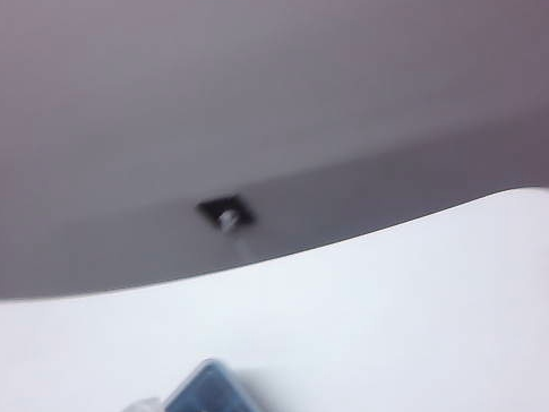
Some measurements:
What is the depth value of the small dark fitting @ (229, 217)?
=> about 96.0cm
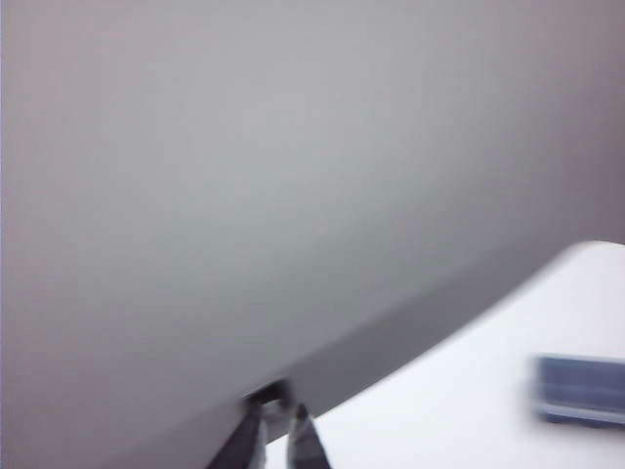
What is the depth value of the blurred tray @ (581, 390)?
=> about 41.9cm
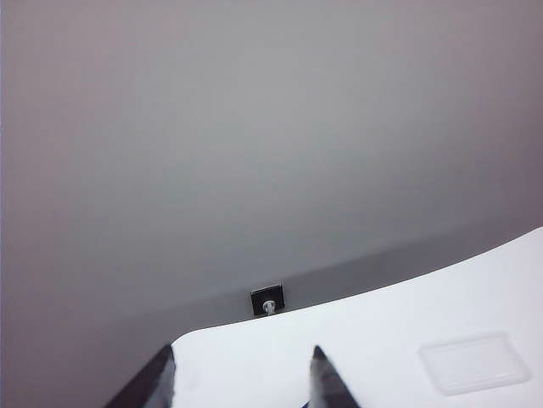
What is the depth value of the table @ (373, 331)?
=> about 53.2cm
